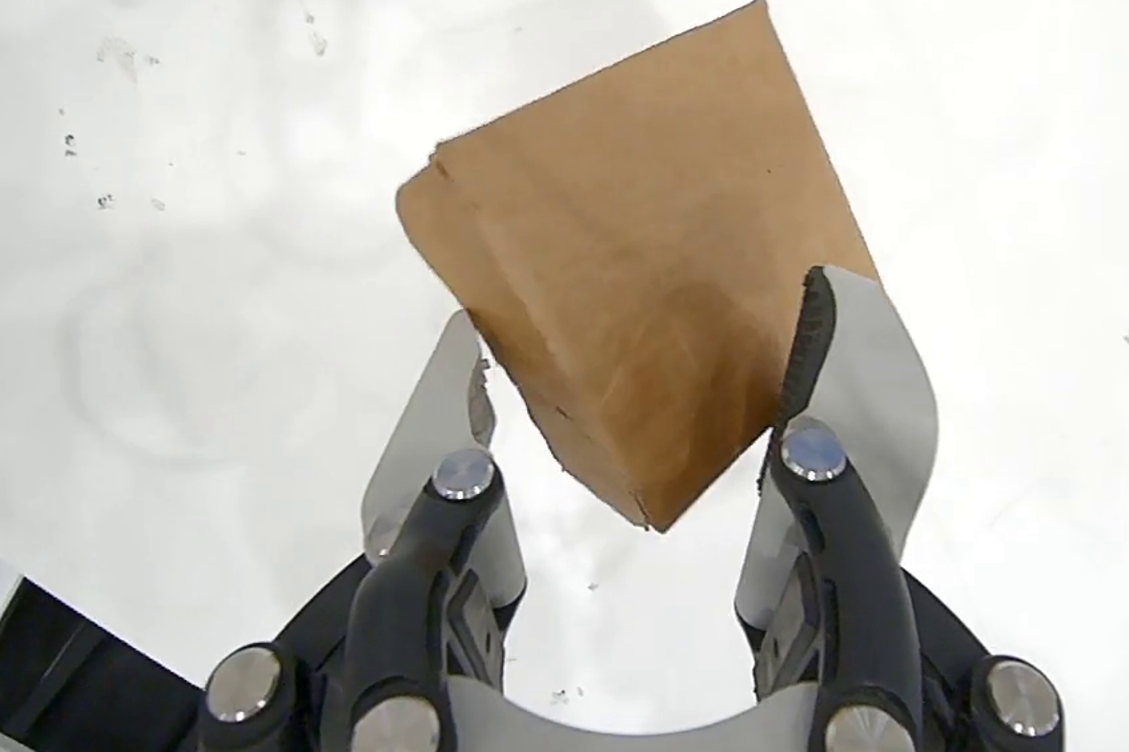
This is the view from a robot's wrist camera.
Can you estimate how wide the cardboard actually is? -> 3.2 in
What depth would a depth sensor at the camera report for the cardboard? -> 4.4 in
